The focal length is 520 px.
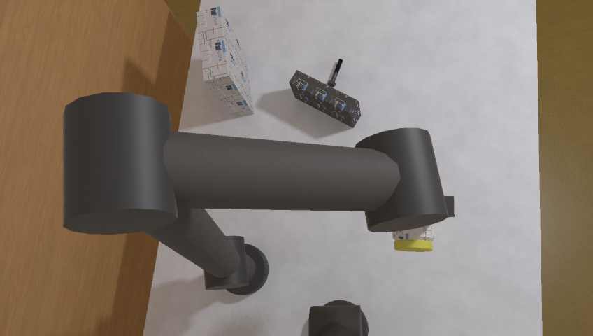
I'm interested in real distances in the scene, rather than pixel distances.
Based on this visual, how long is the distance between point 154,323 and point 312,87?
0.683 meters

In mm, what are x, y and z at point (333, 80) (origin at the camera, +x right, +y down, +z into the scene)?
(94, -225, 1329)

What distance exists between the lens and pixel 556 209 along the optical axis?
206.8 cm

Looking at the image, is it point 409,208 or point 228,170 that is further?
point 409,208

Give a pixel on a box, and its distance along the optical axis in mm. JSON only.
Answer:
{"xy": [325, 99], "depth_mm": 1230}

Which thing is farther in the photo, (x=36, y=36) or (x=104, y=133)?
(x=36, y=36)

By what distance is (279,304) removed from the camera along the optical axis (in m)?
1.211

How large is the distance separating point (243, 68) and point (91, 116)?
0.949m

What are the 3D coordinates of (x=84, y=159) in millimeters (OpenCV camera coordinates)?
(-166, -6, 406)

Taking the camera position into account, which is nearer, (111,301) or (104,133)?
(104,133)

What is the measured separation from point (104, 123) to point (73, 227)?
3.63 inches

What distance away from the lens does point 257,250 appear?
1.219 m

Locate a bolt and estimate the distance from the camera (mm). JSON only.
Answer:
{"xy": [335, 74], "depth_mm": 1332}

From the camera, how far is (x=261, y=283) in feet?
3.935

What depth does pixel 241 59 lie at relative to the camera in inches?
52.48

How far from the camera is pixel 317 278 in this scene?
1.213m

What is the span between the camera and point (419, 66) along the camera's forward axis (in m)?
1.316

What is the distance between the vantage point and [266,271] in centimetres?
121.3

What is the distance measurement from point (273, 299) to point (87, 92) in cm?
65.9
